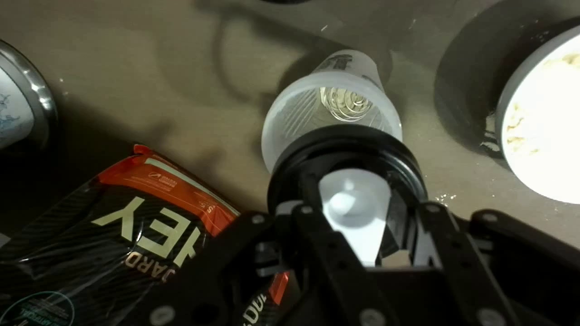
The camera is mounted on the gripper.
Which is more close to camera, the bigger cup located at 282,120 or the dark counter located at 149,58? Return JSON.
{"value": "bigger cup"}
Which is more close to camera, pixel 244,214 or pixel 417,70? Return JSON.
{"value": "pixel 244,214"}
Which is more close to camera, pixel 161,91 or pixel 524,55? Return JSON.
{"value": "pixel 524,55"}
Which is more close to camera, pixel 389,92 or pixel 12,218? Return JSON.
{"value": "pixel 389,92"}
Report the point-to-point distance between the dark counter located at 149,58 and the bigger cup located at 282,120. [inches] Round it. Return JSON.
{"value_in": 11}
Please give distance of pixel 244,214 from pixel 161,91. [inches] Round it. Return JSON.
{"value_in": 14}
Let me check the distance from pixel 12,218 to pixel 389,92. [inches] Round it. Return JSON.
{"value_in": 24}
